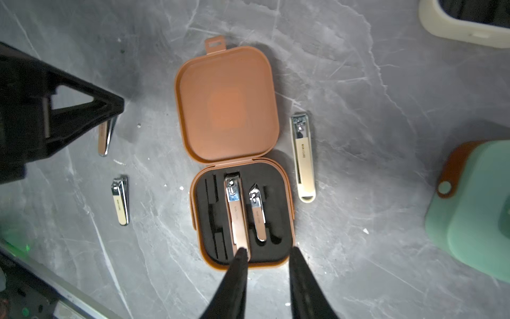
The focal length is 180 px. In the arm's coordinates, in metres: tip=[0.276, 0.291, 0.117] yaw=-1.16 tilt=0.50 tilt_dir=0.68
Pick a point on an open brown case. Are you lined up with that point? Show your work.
Open brown case: at (226, 101)
Going straight down, the gripper lands at: (272, 210)
Gap right in the image ≈ -0.047 m
Gap up in the image ≈ 0.107 m
Image right, in the arm's axes = (cos(yaw), sin(yaw)) = (cos(-1.16), sin(-1.16)) = (0.399, -0.917)
Image up, in the arm's axes = (-sin(yaw), cos(yaw)) = (0.917, 0.399)
Move = gap right × image right + gap up × image up = -0.047 × (0.399, -0.917) + 0.107 × (0.917, 0.399) = (0.079, 0.086) m
Goal = tip + move = (0.276, 0.291) + (0.079, 0.086) = (0.355, 0.377) m
Distance to move = √(0.079² + 0.086²) = 0.117 m
Lined up (within 0.02 m)? 0.117 ≥ 0.02, so no
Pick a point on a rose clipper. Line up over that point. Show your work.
Rose clipper: at (104, 136)
Going straight down, the gripper lands at: (272, 210)
Gap right in the image ≈ -0.213 m
Gap up in the image ≈ 0.076 m
Image right, in the arm's axes = (cos(yaw), sin(yaw)) = (cos(-1.16), sin(-1.16)) = (0.399, -0.917)
Image up, in the arm's axes = (-sin(yaw), cos(yaw)) = (0.917, 0.399)
Move = gap right × image right + gap up × image up = -0.213 × (0.399, -0.917) + 0.076 × (0.917, 0.399) = (-0.015, 0.226) m
Goal = tip + move = (0.276, 0.291) + (-0.015, 0.226) = (0.261, 0.517) m
Distance to move = √((-0.015)² + 0.226²) = 0.226 m
Lined up to begin with (within 0.02 m)? 0.226 ≥ 0.02, so no
